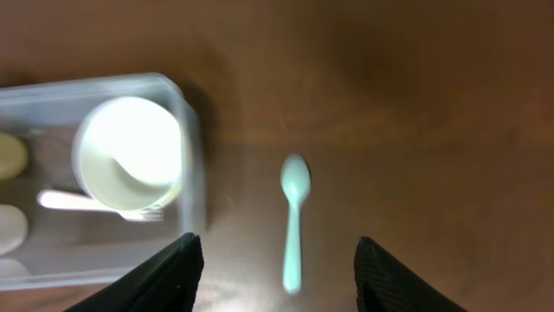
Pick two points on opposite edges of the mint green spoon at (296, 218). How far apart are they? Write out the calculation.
Actual size ≈ 16.4 cm
Edges: (296, 154), (296, 292)
Apparent size = 292 - 154 = 138 px
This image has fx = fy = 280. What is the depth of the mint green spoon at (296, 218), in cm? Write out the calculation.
Distance from the camera = focal length * actual size / apparent size = 280 * 16.4 / 138 = 33.3 cm
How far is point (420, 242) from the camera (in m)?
0.332
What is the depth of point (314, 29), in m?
0.356
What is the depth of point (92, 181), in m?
0.293
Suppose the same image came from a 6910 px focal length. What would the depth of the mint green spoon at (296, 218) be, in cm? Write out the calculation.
Distance from the camera = focal length * actual size / apparent size = 6910 * 16.4 / 138 = 821.2 cm
